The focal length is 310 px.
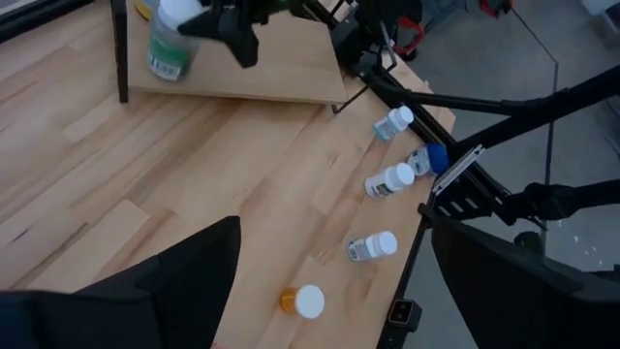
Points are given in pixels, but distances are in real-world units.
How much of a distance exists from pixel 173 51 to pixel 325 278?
1.377ft

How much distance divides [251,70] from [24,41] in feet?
1.025

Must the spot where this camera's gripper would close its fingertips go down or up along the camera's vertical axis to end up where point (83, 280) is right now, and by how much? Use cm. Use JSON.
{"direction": "down", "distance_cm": 10.6}

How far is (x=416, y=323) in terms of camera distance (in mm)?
543

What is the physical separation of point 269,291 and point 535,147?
3527 millimetres

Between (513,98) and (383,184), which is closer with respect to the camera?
(383,184)

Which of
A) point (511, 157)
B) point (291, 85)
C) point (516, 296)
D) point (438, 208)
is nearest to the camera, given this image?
point (516, 296)

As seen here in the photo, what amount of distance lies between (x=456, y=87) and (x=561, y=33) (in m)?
3.239

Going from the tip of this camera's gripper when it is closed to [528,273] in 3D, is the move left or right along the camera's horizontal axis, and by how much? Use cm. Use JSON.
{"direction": "right", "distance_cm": 3.6}

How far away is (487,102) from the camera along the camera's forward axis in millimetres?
670

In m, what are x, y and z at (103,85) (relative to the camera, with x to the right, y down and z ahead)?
(-0.309, -0.136, 0.460)

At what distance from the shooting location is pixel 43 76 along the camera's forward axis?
1.395ft

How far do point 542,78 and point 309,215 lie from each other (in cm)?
450.2

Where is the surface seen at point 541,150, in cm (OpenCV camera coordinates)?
(233.0, -27.4, 316.3)

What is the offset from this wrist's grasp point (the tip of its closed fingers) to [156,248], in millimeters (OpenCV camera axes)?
(-224, 78, 319)

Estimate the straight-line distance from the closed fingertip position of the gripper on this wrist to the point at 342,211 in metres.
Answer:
0.502

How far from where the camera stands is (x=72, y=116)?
1.401 ft

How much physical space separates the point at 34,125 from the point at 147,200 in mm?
166

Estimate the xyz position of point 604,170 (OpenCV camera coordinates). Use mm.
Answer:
(3646, -94, 3866)

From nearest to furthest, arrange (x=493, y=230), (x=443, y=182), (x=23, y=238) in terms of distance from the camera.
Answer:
1. (x=23, y=238)
2. (x=443, y=182)
3. (x=493, y=230)

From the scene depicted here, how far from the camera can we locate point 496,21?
3.654 metres

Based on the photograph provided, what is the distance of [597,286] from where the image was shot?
61 mm

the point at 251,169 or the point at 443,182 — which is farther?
the point at 443,182

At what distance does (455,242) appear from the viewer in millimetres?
92

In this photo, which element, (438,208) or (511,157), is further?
(511,157)

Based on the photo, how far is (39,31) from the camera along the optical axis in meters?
0.440

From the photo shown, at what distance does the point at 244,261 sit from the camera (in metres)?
0.483
